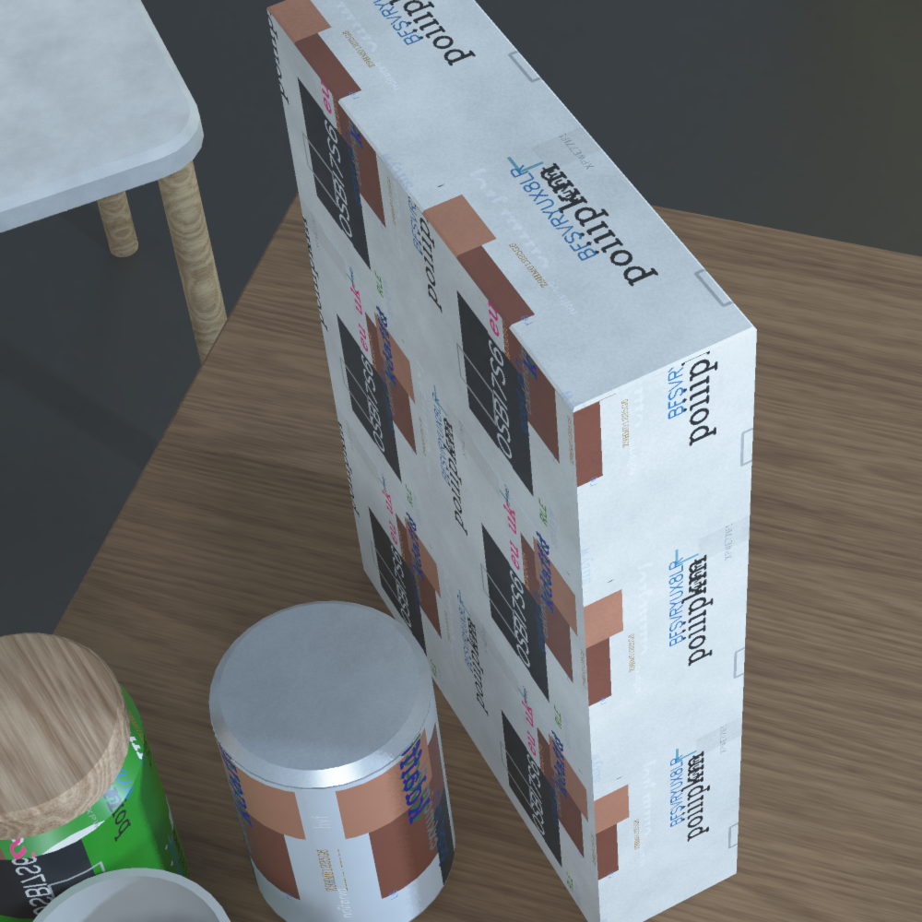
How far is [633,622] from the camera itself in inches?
26.90

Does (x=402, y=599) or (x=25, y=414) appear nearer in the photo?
(x=402, y=599)

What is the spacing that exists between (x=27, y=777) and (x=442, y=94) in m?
0.25

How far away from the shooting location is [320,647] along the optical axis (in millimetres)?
774

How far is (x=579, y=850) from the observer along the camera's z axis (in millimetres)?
792

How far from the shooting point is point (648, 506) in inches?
25.40

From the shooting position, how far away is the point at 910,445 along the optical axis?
3.125 ft

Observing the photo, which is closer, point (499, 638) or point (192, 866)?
point (499, 638)

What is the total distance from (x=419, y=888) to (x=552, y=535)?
0.667 ft

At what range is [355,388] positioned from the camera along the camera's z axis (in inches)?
32.02

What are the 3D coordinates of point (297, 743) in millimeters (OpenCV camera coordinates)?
(-53, 91, 751)

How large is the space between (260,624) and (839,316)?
33.8cm

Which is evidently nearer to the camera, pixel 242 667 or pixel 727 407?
pixel 727 407

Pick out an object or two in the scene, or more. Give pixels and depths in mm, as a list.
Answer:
- can (336, 763): 745 mm

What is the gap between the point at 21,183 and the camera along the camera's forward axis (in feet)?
5.41

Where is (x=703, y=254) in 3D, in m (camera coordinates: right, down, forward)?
(0.107, -0.091, 1.030)

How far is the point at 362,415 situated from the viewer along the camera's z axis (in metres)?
0.82

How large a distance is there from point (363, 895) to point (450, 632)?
3.90 inches
